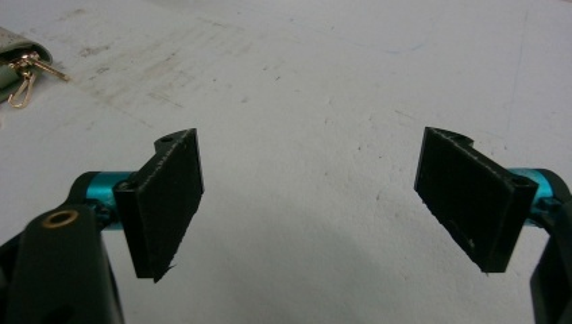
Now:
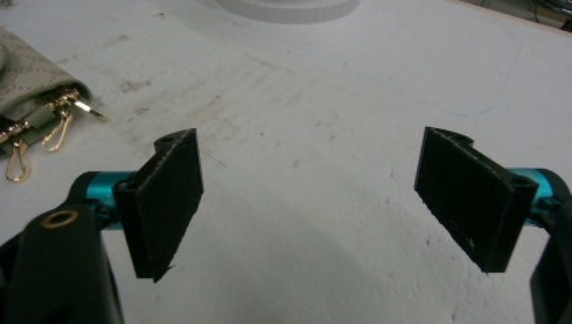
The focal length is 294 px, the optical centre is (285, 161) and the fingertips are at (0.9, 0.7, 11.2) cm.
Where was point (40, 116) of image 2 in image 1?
[3, 77]
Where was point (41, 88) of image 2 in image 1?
[1, 49]
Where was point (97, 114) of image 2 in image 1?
[60, 74]
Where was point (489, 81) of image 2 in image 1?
[421, 25]
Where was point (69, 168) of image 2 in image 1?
[36, 120]
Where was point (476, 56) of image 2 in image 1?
[412, 5]
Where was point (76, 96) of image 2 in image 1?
[36, 58]
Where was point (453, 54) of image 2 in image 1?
[391, 5]
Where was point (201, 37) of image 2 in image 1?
[155, 6]
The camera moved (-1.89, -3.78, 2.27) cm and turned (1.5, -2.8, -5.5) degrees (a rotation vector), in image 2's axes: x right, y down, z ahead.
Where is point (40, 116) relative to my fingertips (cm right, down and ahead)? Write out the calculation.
In image 1: (3, 77)
Lens distortion: small
Corrected for the turn = (3, 77) rotated by (-1.5, 2.8, 5.5) degrees = (40, 64)
Parallax in y = 64 - 116 = -52 px
Pixels from centre = 64 - 161 = -97 px
Depth = (focal length × move down - pixels from centre × move ahead) / parallax = (294 × (-3.78) - (-97) × 2.27) / (-52) = (-1111.32 - (-220.19)) / (-52) = -891.13 / (-52) = 17.1 cm
Right of the camera ≈ -14.4 cm
Down from the camera ≈ -2.6 cm
Offset = (right, down, depth) - fingertips = (-14.4, -2.6, 17.1) - (0.9, 0.7, 11.2) = (-15.3, -3.3, 5.9) cm
Between the fingers? no
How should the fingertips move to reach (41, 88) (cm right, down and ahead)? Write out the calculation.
In image 1: (1, 49)
Lens distortion: small
Corrected for the turn = (1, 49) rotated by (-1.5, 2.8, 5.5) degrees = (41, 38)
Parallax in y = 38 - 88 = -50 px
Pixels from centre = 38 - 161 = -123 px
Depth = (focal length × move down - pixels from centre × move ahead) / parallax = (294 × (-3.78) - (-123) × 2.27) / (-50) = (-1111.32 - (-279.21)) / (-50) = -832.11 / (-50) = 16.6 cm
Right of the camera = (x - centre x) × depth / focal length = (41 - 285) × 16.6 / 294 = -13.8 cm
Down from the camera = (y - centre y) × depth / focal length = (88 - 161) × 16.6 / 294 = -4.1 cm
Offset = (right, down, depth) - fingertips = (-13.8, -4.1, 16.6) - (0.9, 0.7, 11.2) = (-14.7, -4.8, 5.4) cm
Between the fingers? no
